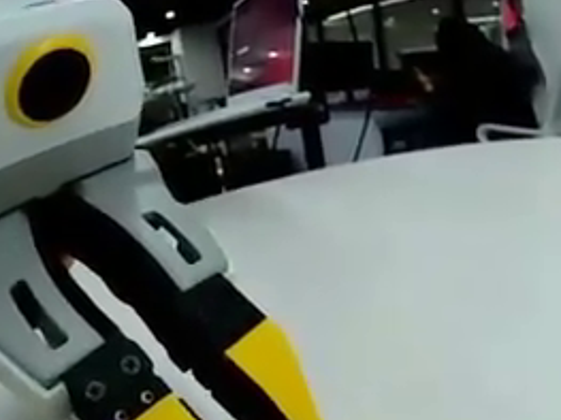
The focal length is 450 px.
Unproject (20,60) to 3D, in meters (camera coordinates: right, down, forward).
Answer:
(-0.063, -0.042, 0.096)

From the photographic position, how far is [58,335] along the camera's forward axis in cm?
11.3

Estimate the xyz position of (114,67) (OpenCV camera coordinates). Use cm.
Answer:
(-4.6, -4.3, 11.9)

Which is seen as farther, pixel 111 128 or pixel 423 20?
pixel 423 20

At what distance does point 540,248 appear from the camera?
311 mm

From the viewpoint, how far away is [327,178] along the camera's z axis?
25.31 inches

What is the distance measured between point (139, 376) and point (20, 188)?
67 mm

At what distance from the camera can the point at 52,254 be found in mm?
138

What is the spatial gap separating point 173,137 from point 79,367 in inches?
20.91

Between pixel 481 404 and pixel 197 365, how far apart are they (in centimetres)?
11.6

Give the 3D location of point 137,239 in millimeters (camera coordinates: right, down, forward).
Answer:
(-46, 8, 141)

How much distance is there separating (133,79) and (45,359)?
8.3 centimetres

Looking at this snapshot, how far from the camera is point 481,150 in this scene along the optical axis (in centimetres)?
77.5

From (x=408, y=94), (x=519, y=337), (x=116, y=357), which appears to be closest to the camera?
(x=116, y=357)

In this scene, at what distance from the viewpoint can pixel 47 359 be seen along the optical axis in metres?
0.10

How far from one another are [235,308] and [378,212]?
32.6 centimetres

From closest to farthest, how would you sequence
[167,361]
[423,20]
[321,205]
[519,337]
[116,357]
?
[116,357] → [519,337] → [167,361] → [321,205] → [423,20]

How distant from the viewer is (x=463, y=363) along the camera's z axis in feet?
0.62

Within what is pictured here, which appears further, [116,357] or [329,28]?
[329,28]

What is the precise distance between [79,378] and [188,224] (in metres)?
0.06

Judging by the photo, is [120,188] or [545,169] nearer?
[120,188]

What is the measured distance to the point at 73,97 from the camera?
0.11m

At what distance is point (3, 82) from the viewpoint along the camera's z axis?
9.5 centimetres
